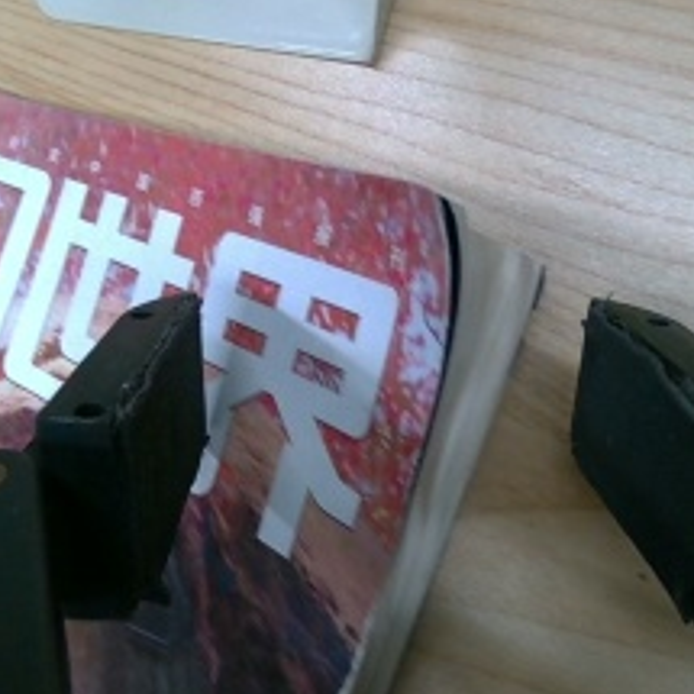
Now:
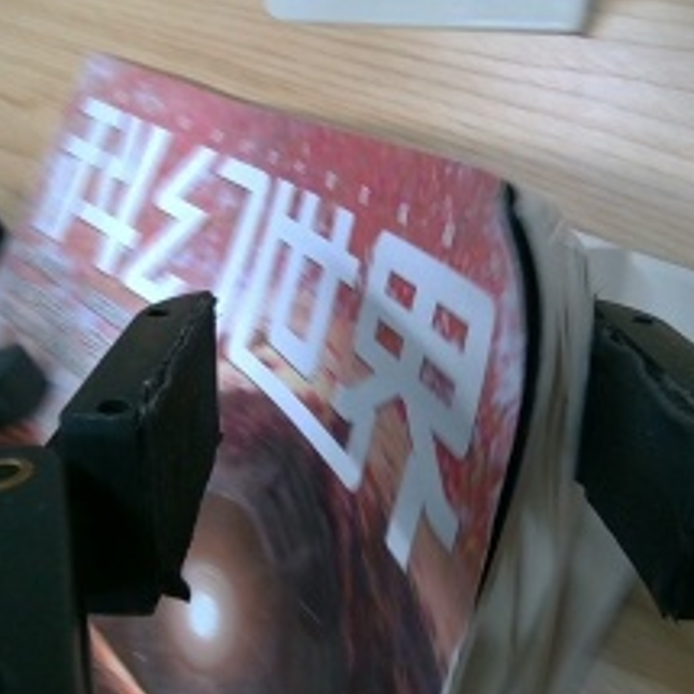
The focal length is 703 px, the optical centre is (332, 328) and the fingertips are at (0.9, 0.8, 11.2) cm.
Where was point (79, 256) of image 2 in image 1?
out of view
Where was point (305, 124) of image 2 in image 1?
[98, 121]
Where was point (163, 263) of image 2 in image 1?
out of view
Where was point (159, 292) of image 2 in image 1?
out of view
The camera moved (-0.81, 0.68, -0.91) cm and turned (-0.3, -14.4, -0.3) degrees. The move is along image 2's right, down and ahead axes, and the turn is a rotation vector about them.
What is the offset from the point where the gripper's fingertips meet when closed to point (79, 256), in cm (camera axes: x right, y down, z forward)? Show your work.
Match in image 1: out of view, so can't triangulate
Estimated depth ≈ 19.1 cm
Right of the camera = (x - centre x) * depth / focal length = (79 - 332) * 19.1 / 703 = -6.9 cm
Down from the camera = (y - centre y) * depth / focal length = (256 - 328) * 19.1 / 703 = -2.0 cm
Offset = (right, down, depth) - fingertips = (-6.9, -2.0, 19.1) - (0.9, 0.8, 11.2) = (-7.8, -2.8, 7.9) cm
Would the fingertips close on that exact spot? no
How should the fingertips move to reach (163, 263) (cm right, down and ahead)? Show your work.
Match in image 1: out of view, so can't triangulate
Estimated depth ≈ 17.1 cm
Right of the camera = (x - centre x) * depth / focal length = (163 - 332) * 17.1 / 703 = -4.1 cm
Down from the camera = (y - centre y) * depth / focal length = (263 - 328) * 17.1 / 703 = -1.6 cm
Offset = (right, down, depth) - fingertips = (-4.1, -1.6, 17.1) - (0.9, 0.8, 11.2) = (-5.0, -2.4, 5.9) cm
Would the fingertips close on that exact spot? no
